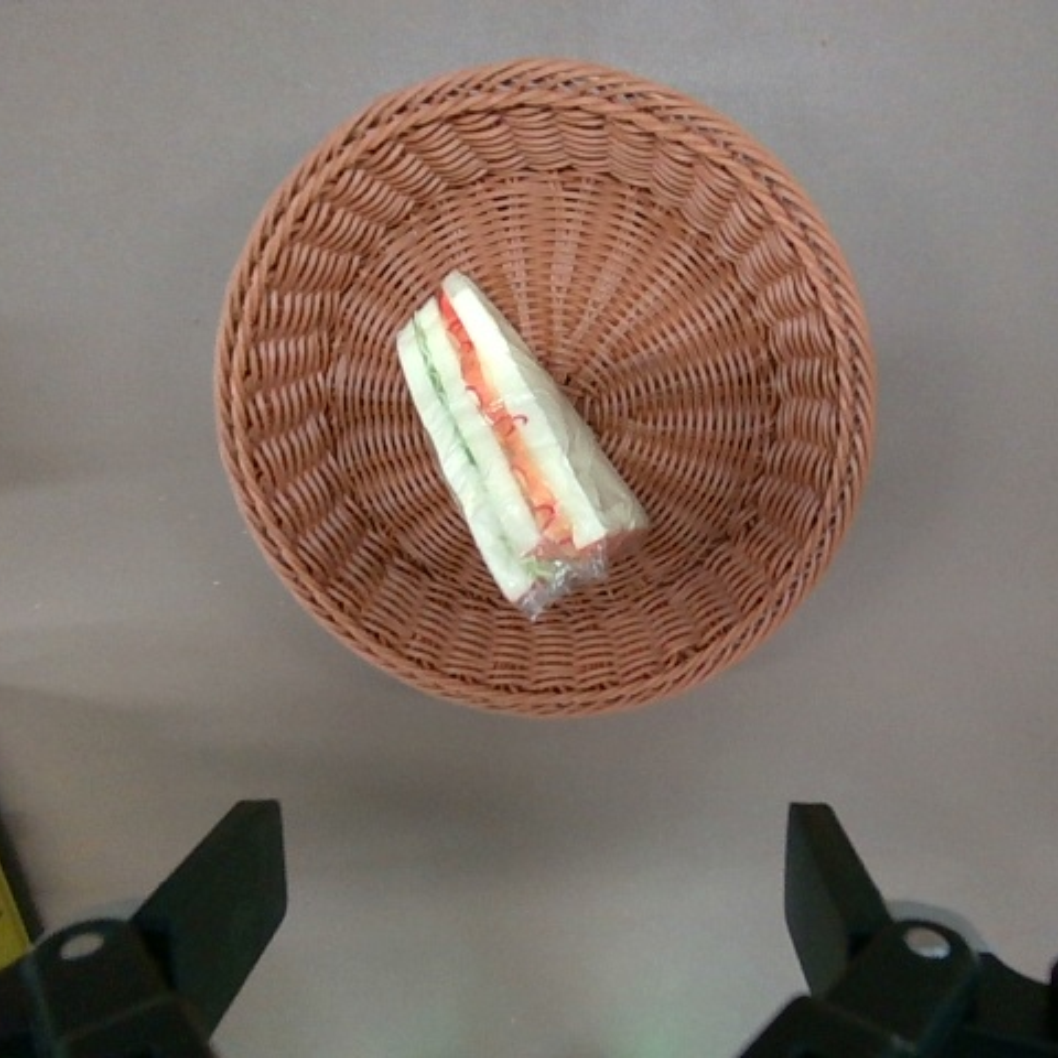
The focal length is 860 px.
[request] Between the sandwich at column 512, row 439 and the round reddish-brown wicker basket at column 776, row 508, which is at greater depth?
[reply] the round reddish-brown wicker basket
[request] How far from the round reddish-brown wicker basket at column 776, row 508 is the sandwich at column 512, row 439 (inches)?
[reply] approx. 5.7 in
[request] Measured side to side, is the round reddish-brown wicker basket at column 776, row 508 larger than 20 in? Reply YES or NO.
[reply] NO
